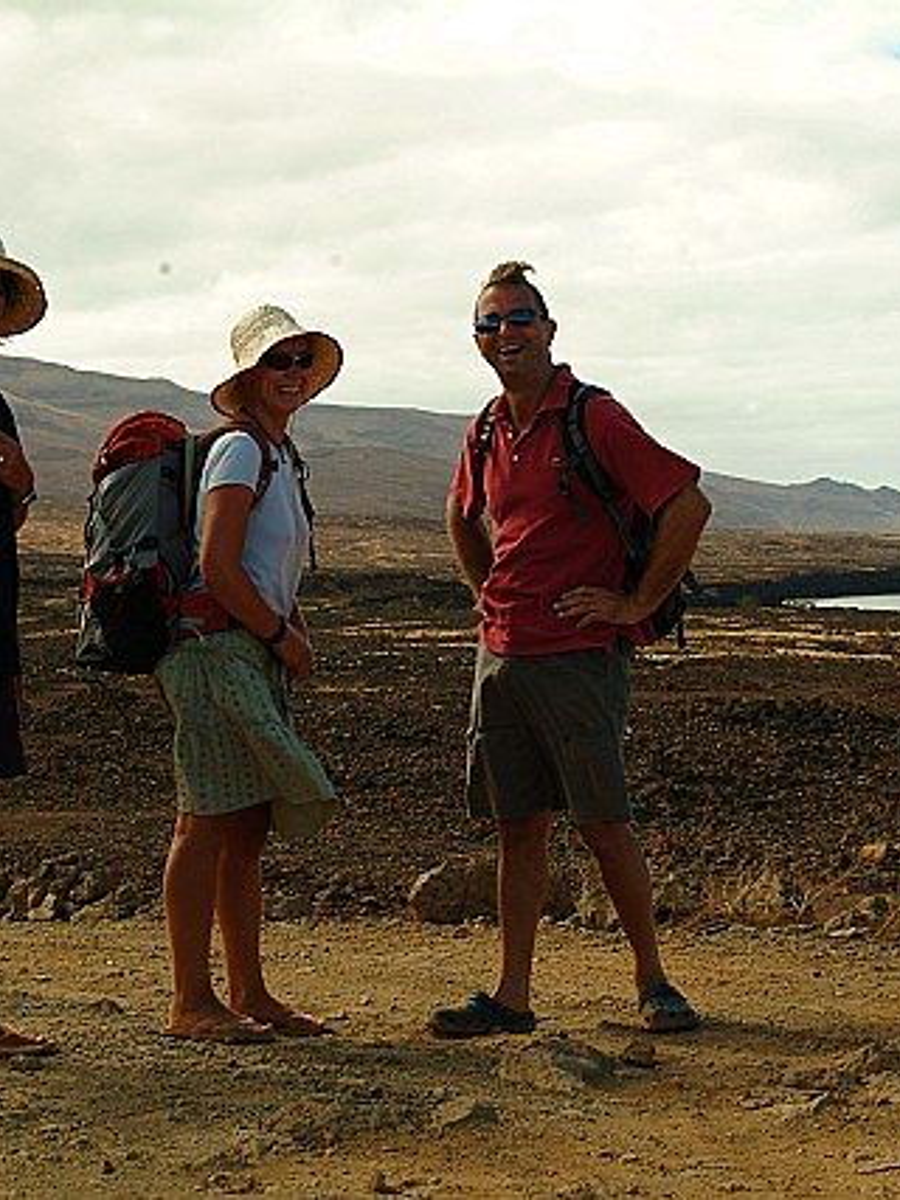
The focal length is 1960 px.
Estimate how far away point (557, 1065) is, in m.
4.97
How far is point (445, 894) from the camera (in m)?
7.59
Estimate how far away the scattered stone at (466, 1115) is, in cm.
449.6
